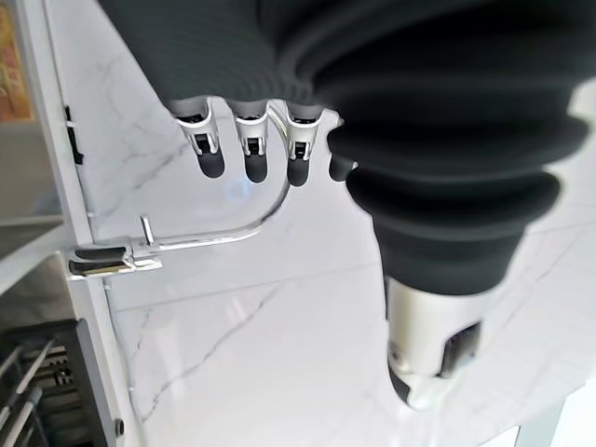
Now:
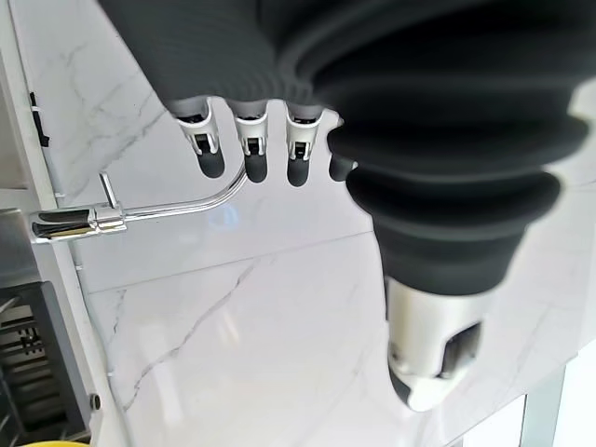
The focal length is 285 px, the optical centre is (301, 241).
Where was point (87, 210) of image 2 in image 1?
[123, 248]
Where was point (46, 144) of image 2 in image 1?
[80, 162]
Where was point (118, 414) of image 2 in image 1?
[137, 426]
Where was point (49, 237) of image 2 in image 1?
[85, 274]
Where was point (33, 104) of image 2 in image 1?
[68, 119]
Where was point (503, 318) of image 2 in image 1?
[517, 346]
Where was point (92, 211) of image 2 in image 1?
[129, 249]
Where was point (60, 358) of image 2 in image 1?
[91, 395]
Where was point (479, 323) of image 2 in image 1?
on the gripper
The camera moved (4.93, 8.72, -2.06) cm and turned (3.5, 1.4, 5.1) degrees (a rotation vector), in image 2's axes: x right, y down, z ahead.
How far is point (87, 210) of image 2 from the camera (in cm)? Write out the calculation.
In image 1: (123, 248)
Lens distortion: small
With the camera's turn undone = (123, 248) rotated by (-3.5, -1.4, -5.1) degrees = (114, 282)
Shift in y = 282 - 210 = 72 px
Pixels from centre = 282 - 241 = 41 px
Depth = (focal length * move down - pixels from centre * move ahead) / shift = (285 * 8.72 - 41 * (-2.06)) / 72 = (2485.2 - (-84.46)) / 72 = 2569.66 / 72 = 35.7 cm
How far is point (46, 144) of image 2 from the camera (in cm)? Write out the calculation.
In image 1: (80, 162)
Lens distortion: small
With the camera's turn undone = (80, 162) rotated by (-3.5, -1.4, -5.1) degrees = (66, 199)
Shift in y = 199 - 144 = 55 px
Pixels from centre = 199 - 241 = -42 px
Depth = (focal length * move down - pixels from centre * move ahead) / shift = (285 * 8.72 - (-42) * (-2.06)) / 55 = (2485.2 - 86.52) / 55 = 2398.68 / 55 = 43.6 cm
